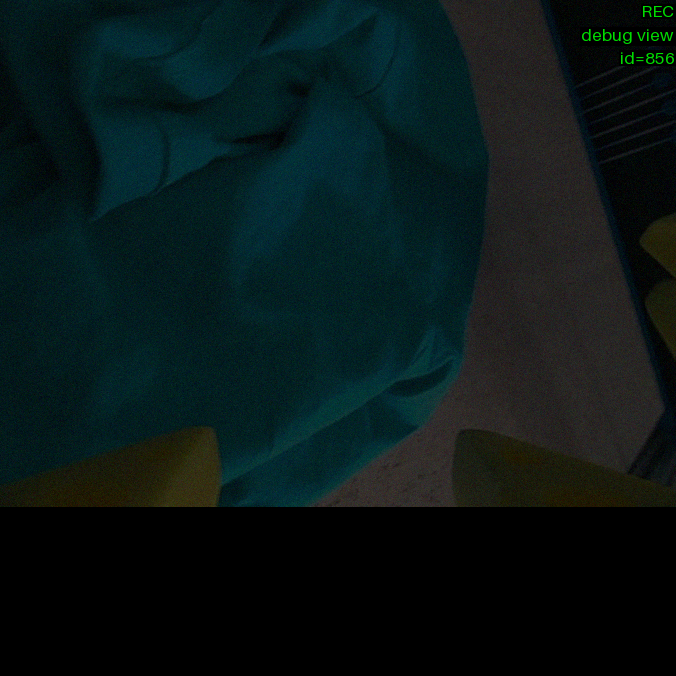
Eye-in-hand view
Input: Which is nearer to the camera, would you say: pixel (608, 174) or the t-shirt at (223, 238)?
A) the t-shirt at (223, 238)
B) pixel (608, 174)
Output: A)
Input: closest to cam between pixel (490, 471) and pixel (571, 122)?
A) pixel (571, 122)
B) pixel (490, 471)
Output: B)
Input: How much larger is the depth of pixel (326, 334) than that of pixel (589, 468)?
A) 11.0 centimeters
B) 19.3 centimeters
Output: A)
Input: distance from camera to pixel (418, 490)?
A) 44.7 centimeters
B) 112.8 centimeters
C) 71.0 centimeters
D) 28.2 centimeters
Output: D)
